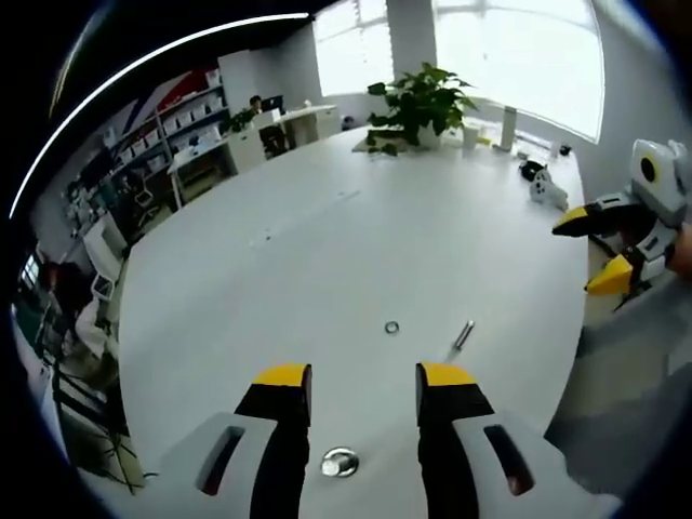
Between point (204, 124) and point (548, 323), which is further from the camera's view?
point (204, 124)

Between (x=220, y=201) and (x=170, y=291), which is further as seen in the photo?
(x=220, y=201)

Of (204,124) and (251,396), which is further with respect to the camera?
(204,124)

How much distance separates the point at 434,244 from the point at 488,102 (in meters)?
2.220

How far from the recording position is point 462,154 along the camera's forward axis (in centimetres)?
74.2

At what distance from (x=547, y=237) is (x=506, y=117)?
29.26 inches

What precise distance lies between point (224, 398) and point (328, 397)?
151 mm

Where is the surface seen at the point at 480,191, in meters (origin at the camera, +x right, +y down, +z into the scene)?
(0.319, -0.192, 0.526)

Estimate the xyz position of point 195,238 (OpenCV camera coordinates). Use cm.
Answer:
(-47.3, -7.4, 53.2)

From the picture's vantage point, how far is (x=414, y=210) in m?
0.485

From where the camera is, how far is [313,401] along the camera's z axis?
0.235 metres

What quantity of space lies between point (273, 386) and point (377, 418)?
0.192m

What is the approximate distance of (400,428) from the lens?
7.99 inches

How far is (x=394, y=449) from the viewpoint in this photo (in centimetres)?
18.6

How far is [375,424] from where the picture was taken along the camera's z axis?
21.0 centimetres

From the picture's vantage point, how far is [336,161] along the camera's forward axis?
0.762 metres

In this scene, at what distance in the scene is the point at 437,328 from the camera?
0.288 meters

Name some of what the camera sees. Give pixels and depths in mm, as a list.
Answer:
- white table (324, 248): 426 mm
- white game controller (548, 189): 444 mm
- small washer (391, 325): 299 mm
- potted plant (422, 103): 626 mm
- threaded stud (463, 334): 238 mm
